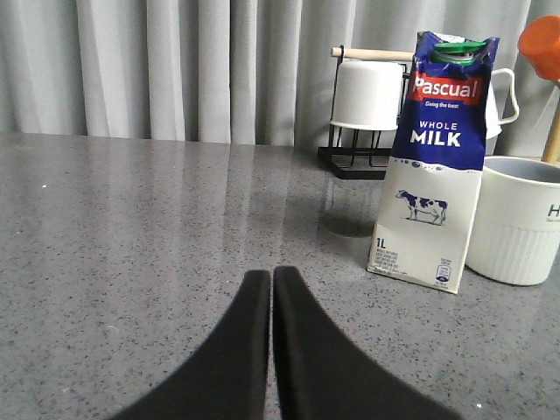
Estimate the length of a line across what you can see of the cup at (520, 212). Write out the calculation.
Real size ~ 12.4 cm
Edge pixels: (507, 283), (530, 159)
Size in the image = sqrt((530 - 507)**2 + (283 - 159)**2) = 126 px
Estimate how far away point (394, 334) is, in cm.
30.4
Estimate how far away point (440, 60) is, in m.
0.312
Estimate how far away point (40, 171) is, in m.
0.557
